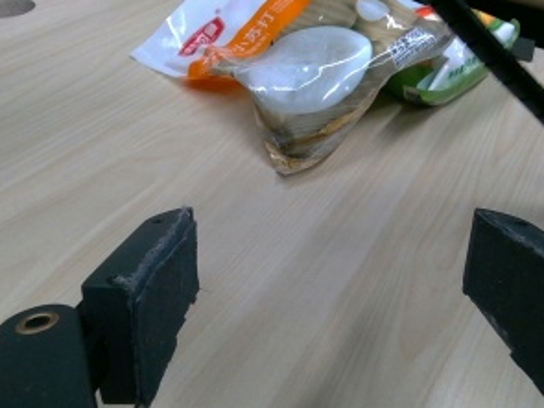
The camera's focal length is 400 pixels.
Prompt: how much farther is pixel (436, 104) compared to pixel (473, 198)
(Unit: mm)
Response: 53 mm.

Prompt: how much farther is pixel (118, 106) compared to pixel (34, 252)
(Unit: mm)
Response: 85 mm.

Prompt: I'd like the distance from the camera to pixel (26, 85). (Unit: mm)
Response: 297 mm.

